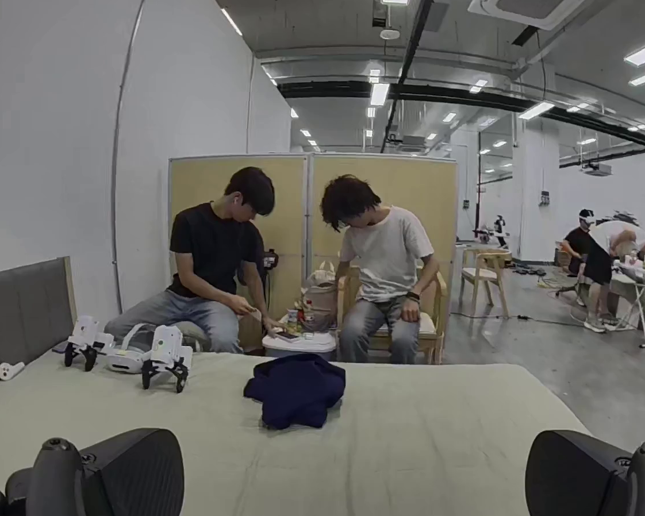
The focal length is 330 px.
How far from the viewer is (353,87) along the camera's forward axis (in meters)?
6.185

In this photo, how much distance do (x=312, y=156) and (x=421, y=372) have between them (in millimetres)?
1567

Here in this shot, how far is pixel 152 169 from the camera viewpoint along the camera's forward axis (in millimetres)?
2003

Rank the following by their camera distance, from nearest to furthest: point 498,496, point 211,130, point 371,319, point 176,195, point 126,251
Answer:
point 498,496 < point 371,319 < point 126,251 < point 176,195 < point 211,130

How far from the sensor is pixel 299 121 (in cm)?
682.3

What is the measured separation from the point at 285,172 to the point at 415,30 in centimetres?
341.0

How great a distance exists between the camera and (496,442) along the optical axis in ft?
2.113

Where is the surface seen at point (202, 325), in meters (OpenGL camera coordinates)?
(-0.564, -0.306, -1.440)

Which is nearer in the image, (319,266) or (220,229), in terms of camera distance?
(220,229)

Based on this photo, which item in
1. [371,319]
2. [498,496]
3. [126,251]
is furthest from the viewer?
[126,251]

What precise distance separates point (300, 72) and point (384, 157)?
18.037 ft

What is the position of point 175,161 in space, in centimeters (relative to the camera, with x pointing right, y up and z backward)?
(-104.5, 68.8, -212.3)

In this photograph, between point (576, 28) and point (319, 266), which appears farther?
point (576, 28)

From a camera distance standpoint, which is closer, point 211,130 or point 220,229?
point 220,229

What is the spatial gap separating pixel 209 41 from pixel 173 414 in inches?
120.62

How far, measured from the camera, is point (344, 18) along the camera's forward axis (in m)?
5.636

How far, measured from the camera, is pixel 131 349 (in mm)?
1035

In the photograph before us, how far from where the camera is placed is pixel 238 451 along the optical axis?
662 mm

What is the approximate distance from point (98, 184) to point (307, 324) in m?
1.459

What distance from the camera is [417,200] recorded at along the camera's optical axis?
6.696 ft

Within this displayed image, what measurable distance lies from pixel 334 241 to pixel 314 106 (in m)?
5.580

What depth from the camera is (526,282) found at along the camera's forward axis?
16.247ft

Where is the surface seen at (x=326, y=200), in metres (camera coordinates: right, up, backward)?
(0.019, 0.285, -1.593)
